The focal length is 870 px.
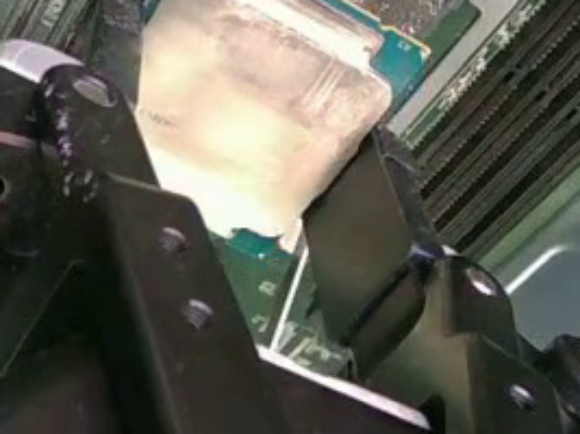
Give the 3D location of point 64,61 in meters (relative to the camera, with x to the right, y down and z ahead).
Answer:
(-0.032, -0.022, 0.120)

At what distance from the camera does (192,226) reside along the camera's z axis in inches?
3.57

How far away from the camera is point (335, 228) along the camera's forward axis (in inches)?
5.88

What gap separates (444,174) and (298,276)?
2.03 inches

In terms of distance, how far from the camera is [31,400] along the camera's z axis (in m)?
0.069

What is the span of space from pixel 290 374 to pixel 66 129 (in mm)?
39

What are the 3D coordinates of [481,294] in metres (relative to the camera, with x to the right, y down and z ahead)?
(0.026, 0.010, 0.122)

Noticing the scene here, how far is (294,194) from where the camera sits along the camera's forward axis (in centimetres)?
15.5

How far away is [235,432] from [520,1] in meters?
0.157

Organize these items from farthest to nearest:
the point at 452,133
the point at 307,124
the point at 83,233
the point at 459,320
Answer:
the point at 452,133
the point at 307,124
the point at 459,320
the point at 83,233

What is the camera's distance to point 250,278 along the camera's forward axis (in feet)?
0.815

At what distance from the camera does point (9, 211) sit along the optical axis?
10.4 centimetres

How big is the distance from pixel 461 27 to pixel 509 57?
15 millimetres

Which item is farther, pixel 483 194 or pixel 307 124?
pixel 483 194

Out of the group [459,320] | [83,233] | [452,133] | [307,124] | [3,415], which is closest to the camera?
[3,415]

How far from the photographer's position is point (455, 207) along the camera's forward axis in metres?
0.235

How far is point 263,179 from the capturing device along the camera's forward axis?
152 millimetres

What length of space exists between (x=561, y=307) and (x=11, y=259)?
0.164 meters

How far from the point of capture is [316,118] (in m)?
0.146

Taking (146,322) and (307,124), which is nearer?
(146,322)

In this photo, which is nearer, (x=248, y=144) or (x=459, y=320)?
(x=459, y=320)

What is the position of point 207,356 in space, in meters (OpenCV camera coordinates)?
(-0.007, 0.012, 0.075)
